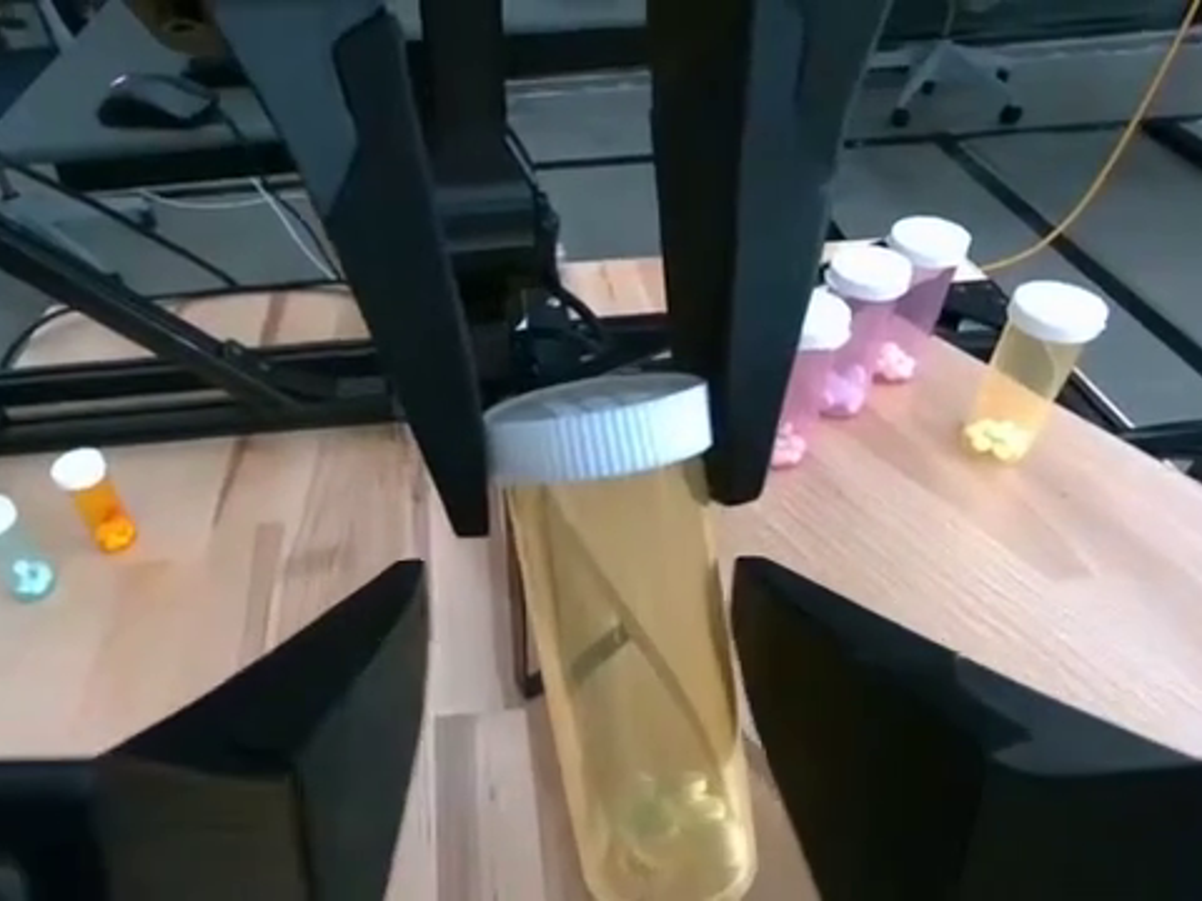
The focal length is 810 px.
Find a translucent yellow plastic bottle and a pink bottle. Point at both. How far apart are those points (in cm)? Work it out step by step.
Translucent yellow plastic bottle: pixel (1055, 311), depth ≈ 25.6 cm
Pink bottle: pixel (865, 276), depth ≈ 27.5 cm
Gap in the image plane ≈ 5.5 cm
Depth gap = 27.5 - 25.6 = 1.9 cm
Straight-line distance = sqrt(gap in the image plane^2 + depth gap^2) = sqrt(5.5^2 + 1.9^2) = 5.8 cm
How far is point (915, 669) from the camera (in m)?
0.072
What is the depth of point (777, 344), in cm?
10.4
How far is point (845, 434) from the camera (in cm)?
30.4
